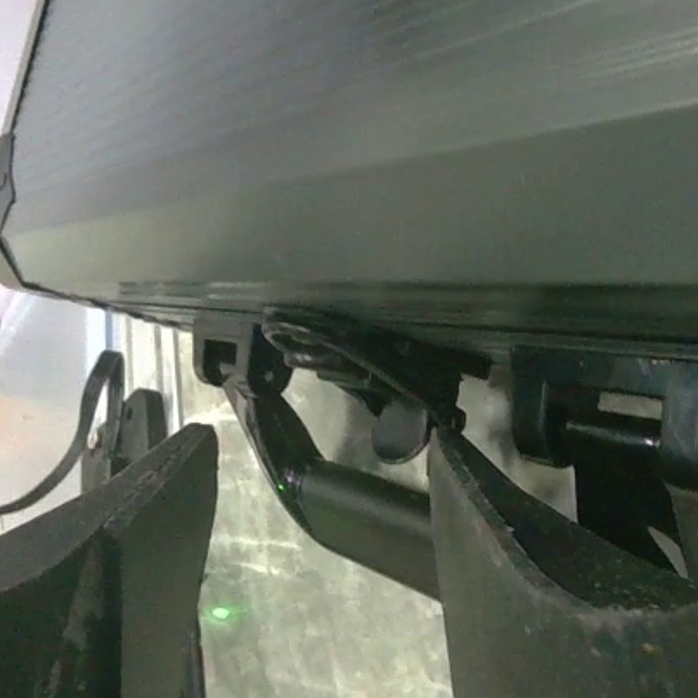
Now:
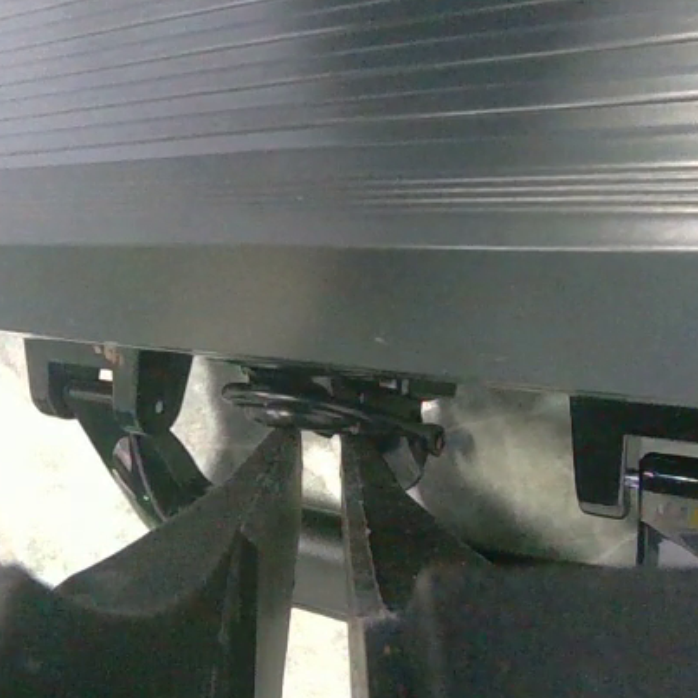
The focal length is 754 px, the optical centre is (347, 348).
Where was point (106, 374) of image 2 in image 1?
[236, 349]
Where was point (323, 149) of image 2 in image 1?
[254, 129]
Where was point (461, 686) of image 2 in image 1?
on the gripper
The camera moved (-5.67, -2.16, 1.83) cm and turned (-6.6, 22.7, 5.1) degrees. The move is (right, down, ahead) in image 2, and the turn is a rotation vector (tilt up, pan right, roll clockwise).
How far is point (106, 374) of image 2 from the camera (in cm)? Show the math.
Same point in image 1: (236, 349)
Lens distortion: small
Corrected for the turn = (236, 349) rotated by (6.6, -22.7, -5.1) degrees = (-113, 280)
Disparity in x = -113 - 106 = -219 px
Pixels from centre = -113 - 347 = -460 px
Depth = (focal length * move right - pixels from centre * move ahead) / disparity = (754 * (-5.67) - (-460) * 1.83) / (-219) = (-4275.18 - (-841.8)) / (-219) = -3433.38 / (-219) = 15.7 cm
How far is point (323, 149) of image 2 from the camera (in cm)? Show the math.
Same point in image 1: (254, 129)
Lens distortion: small
Corrected for the turn = (254, 129) rotated by (6.6, -22.7, -5.1) degrees = (-126, 14)
Disparity in x = -126 - 323 = -449 px
Pixels from centre = -126 - 347 = -473 px
Depth = (focal length * move right - pixels from centre * move ahead) / disparity = (754 * (-5.67) - (-473) * 1.83) / (-449) = (-4275.18 - (-865.59)) / (-449) = -3409.59 / (-449) = 7.6 cm
